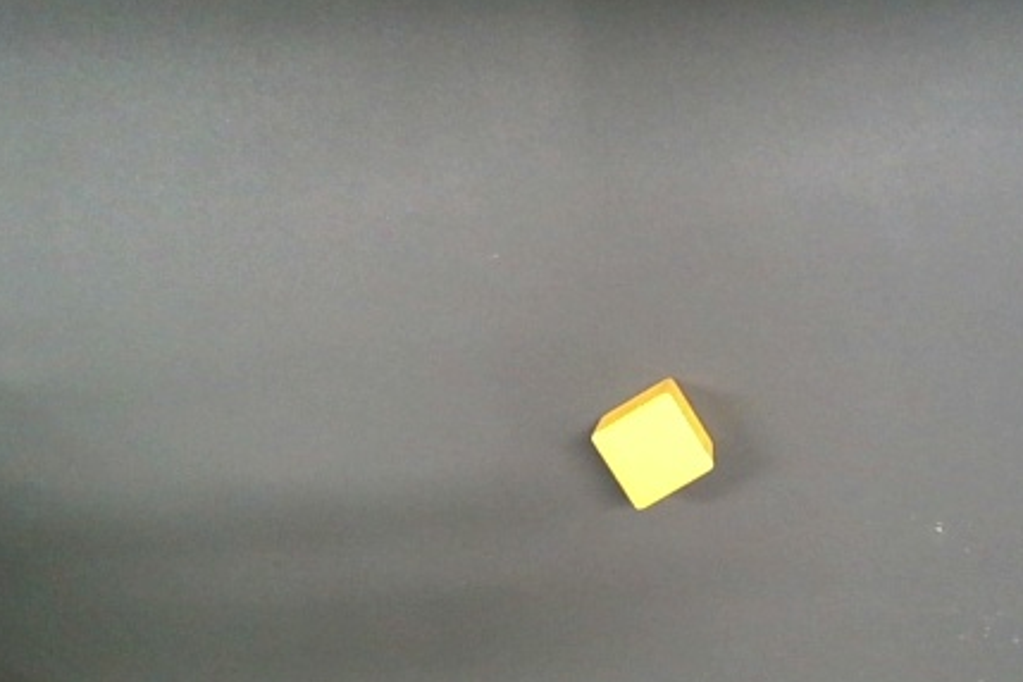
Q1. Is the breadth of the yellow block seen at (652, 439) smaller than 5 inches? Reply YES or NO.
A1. YES

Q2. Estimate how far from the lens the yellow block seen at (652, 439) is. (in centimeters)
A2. 51.2

